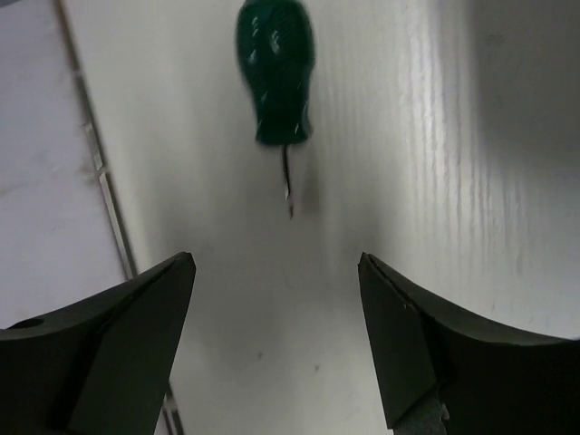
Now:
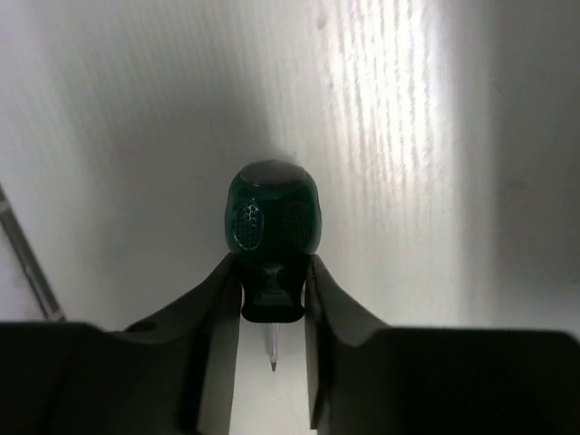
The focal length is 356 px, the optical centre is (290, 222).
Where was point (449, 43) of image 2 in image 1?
out of view
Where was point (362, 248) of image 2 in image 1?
[347, 104]
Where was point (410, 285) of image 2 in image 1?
[395, 146]
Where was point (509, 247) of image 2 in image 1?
[496, 106]
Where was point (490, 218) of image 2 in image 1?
[473, 74]
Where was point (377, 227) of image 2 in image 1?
[361, 82]
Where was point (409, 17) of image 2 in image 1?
out of view
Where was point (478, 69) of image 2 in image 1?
out of view
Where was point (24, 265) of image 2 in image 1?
[87, 114]
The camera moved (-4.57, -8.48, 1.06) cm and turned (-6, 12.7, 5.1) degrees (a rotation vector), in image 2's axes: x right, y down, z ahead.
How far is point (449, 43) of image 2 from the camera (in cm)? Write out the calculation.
In image 1: out of view, so can't triangulate
Estimated depth ≈ 12.3 cm
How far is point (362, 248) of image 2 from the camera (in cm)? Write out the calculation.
In image 1: (347, 104)
Lens distortion: small
With the camera's turn undone = (347, 104) rotated by (6, -12.7, -5.1) degrees = (256, 61)
Parallax in y = 61 - 248 = -187 px
Pixels from centre = 61 - 222 = -161 px
Depth = (focal length × move down - pixels from centre × move ahead) / parallax = (356 × (-8.48) - (-161) × 1.06) / (-187) = (-3018.88 - (-170.66)) / (-187) = -2848.22 / (-187) = 15.2 cm
